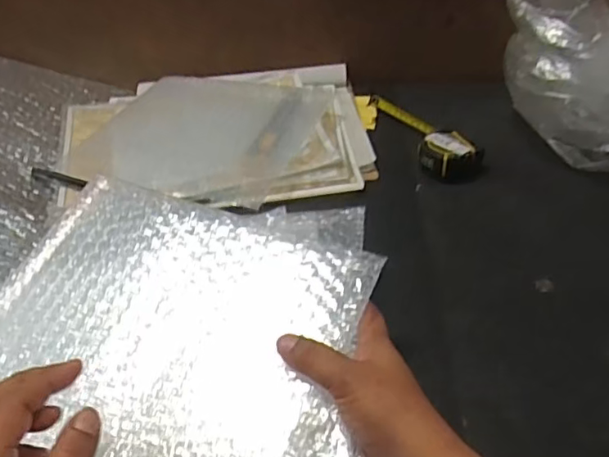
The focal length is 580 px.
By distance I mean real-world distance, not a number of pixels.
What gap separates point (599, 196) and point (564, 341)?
217 millimetres

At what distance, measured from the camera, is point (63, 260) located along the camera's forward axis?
431 millimetres

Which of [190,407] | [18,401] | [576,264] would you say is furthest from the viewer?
[576,264]

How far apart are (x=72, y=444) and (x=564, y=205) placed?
501 millimetres

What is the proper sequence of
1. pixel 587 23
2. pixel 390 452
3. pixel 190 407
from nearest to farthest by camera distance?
pixel 390 452 < pixel 190 407 < pixel 587 23

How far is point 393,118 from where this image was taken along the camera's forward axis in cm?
70.8

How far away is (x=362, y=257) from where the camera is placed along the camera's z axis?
1.305 ft

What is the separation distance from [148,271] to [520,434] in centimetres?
27.9

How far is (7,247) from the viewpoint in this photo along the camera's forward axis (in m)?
0.527

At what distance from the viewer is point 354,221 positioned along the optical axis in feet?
1.508

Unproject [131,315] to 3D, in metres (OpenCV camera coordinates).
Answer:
(-0.120, 0.060, 0.399)

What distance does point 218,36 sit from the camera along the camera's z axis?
0.770 m

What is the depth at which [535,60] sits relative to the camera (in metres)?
0.585

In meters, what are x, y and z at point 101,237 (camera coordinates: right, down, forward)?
(-0.155, 0.007, 0.438)

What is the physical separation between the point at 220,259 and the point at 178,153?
0.272 meters

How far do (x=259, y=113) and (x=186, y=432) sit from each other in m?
0.436

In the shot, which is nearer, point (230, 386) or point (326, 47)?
point (230, 386)

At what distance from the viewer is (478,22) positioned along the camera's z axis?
734 mm

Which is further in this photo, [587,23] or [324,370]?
[587,23]

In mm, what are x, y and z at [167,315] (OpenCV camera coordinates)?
(-94, 60, 396)

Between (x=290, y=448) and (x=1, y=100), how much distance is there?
588mm

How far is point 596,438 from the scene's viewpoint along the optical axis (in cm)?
37.5

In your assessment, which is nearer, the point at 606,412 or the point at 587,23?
the point at 606,412
